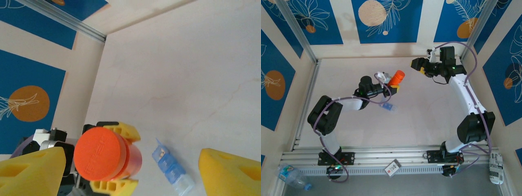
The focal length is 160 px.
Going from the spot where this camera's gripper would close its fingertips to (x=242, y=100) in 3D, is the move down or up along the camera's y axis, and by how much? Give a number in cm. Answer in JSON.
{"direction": "up", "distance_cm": 2.9}

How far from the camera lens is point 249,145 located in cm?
28.3

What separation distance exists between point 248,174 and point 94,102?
72.3 cm

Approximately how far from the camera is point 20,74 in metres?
0.669

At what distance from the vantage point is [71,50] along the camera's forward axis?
79.0 cm

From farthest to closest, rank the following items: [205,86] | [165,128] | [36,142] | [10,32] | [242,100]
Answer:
[10,32] → [165,128] → [205,86] → [242,100] → [36,142]

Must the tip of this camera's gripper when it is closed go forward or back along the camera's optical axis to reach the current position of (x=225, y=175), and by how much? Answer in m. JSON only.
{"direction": "back", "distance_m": 0.025}

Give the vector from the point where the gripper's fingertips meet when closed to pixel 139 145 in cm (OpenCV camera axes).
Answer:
(2.9, 11.0, 38.7)

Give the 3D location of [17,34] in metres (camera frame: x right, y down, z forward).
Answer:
(-0.462, -0.258, 0.649)

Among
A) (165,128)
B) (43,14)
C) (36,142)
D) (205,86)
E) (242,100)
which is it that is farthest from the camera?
(43,14)

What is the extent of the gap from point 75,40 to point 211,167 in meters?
0.848

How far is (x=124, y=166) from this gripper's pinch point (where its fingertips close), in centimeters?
8.4

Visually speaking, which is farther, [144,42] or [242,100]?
[144,42]

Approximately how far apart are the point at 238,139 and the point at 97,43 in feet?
2.580

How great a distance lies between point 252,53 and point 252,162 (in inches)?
12.84

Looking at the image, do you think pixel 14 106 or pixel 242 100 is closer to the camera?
pixel 242 100

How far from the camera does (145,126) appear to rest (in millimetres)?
482

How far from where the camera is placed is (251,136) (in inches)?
11.16

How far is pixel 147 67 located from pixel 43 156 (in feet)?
1.604

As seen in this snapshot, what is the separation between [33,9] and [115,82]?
1.542 feet

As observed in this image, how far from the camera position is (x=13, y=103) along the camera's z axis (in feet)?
2.171

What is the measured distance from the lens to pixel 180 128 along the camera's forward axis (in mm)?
394

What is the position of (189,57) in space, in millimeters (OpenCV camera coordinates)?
(159, -108, 421)

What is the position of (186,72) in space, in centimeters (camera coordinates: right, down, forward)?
(14.8, -6.7, 41.9)

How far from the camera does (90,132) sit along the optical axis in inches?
6.46

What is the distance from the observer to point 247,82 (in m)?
0.308

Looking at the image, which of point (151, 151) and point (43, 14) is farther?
point (43, 14)
